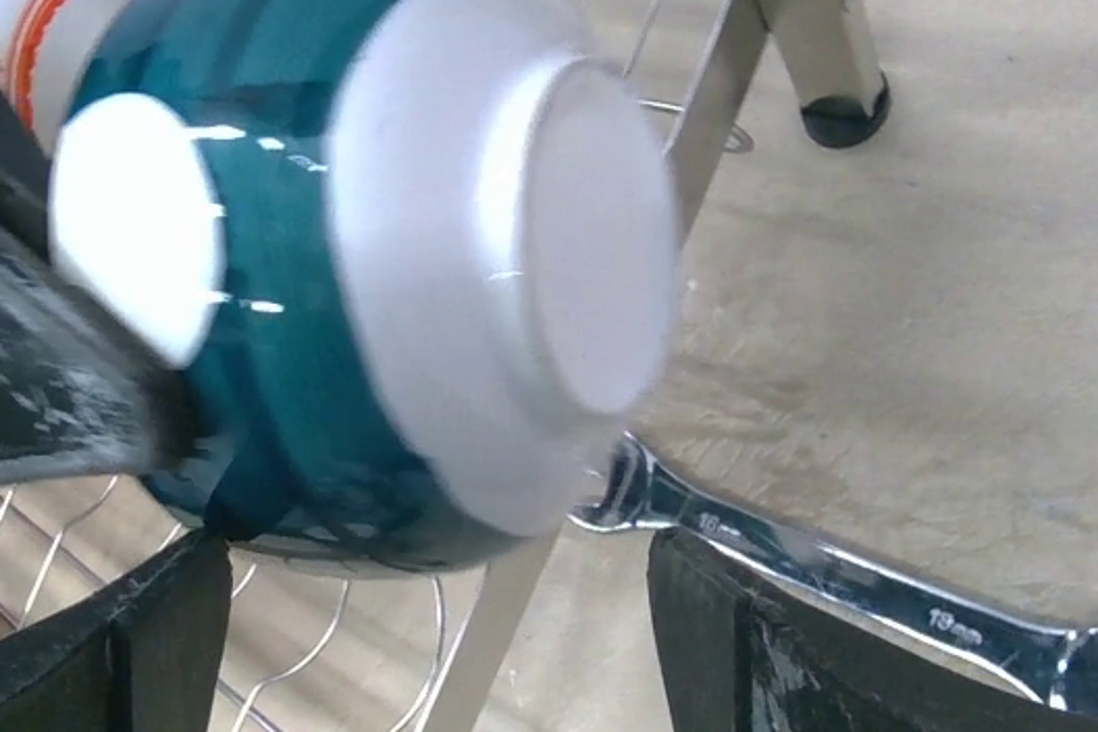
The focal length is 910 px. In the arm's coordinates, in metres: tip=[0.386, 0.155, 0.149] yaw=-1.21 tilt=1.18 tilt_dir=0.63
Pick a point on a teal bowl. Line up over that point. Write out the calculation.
Teal bowl: at (369, 206)
Going straight down, the gripper lands at: (439, 543)
Error right in the picture ≈ 0.019 m (measured parallel to the ground, though from here the point appears left of the landing spot)
Error up in the picture ≈ 0.037 m
Picture right, in the arm's axes = (cos(yaw), sin(yaw)) = (cos(-1.21), sin(-1.21)) = (0.353, -0.936)
Picture up, in the arm's axes = (-sin(yaw), cos(yaw)) = (0.936, 0.353)
Move = error right * picture right + error up * picture up = 0.019 * (0.353, -0.936) + 0.037 * (0.936, 0.353) = (0.041, -0.005) m
Target = tip + move = (0.386, 0.155) + (0.041, -0.005) = (0.427, 0.150) m
Length of the move = sqrt(0.041^2 + (-0.005)^2) = 0.041 m
Lined up to begin with (within 0.02 m)? 0.041 >= 0.02, so no
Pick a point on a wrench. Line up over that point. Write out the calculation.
Wrench: at (1078, 666)
Going straight down, the gripper lands at: (439, 543)
Error right in the picture ≈ 0.089 m
Error up in the picture ≈ -0.023 m
Picture right, in the arm's axes = (cos(yaw), sin(yaw)) = (cos(-1.21), sin(-1.21)) = (0.353, -0.936)
Picture up, in the arm's axes = (-sin(yaw), cos(yaw)) = (0.936, 0.353)
Move = error right * picture right + error up * picture up = 0.089 * (0.353, -0.936) + (-0.023) * (0.936, 0.353) = (0.010, -0.091) m
Target = tip + move = (0.386, 0.155) + (0.010, -0.091) = (0.396, 0.064) m
Length of the move = sqrt(0.010^2 + (-0.091)^2) = 0.092 m
Lined up to begin with (within 0.02 m)? 0.092 >= 0.02, so no
